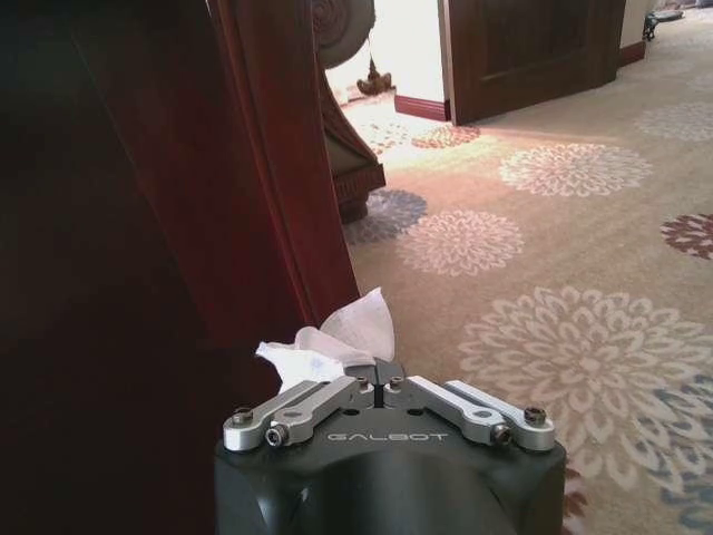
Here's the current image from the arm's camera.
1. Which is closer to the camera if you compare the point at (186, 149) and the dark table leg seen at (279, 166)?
the dark table leg seen at (279, 166)
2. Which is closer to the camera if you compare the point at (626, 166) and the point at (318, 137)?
the point at (318, 137)
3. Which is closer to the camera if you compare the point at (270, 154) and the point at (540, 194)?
the point at (270, 154)
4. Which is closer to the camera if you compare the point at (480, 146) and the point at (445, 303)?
the point at (445, 303)
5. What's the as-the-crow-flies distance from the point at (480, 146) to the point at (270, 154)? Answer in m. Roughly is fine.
about 1.44 metres
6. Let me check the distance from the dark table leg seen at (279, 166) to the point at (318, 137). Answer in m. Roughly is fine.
about 0.04 metres
